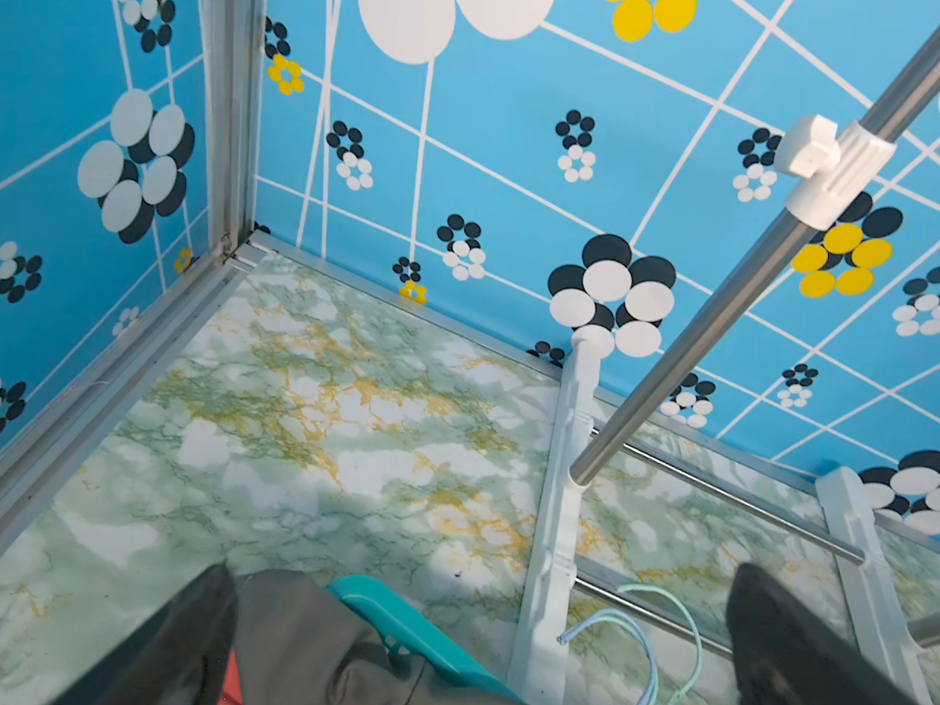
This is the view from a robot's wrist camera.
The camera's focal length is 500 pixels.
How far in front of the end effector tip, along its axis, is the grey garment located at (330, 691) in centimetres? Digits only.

9.8

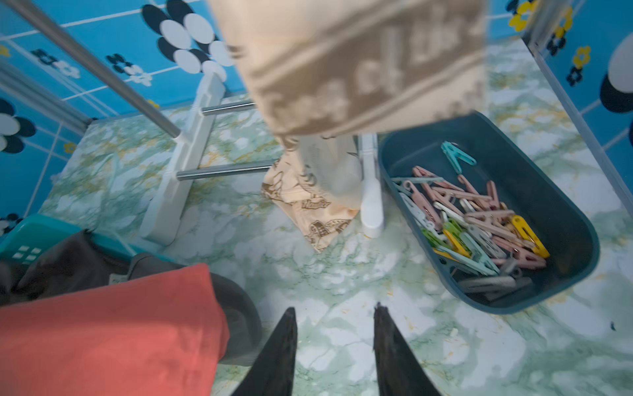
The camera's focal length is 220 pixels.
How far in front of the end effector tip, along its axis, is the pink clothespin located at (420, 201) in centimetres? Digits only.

22.7

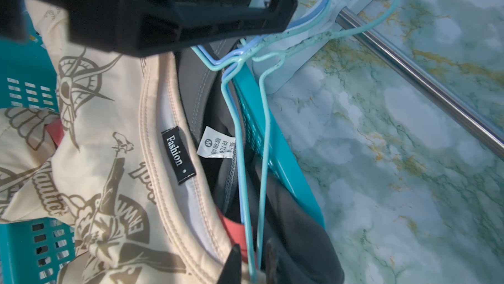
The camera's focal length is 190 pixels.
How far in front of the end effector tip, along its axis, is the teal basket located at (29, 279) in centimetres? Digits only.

3.2

